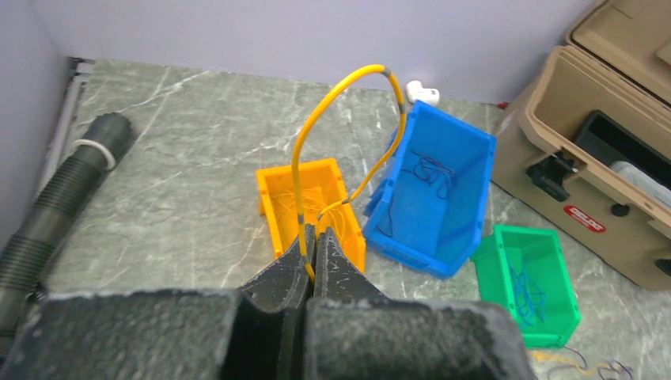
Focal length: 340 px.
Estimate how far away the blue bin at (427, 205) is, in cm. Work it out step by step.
Physical size ≈ 25.1 cm
Edge pixels: (405, 263), (469, 125)
Size in pixels = sqrt((469 - 405)^2 + (263 - 125)^2) = 152 px
Distance = focal length * physical size / size in pixels = 340 * 25.1 / 152 = 56.1 cm
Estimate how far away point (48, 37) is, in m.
0.533
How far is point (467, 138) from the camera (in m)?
0.575
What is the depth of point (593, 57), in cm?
62.1
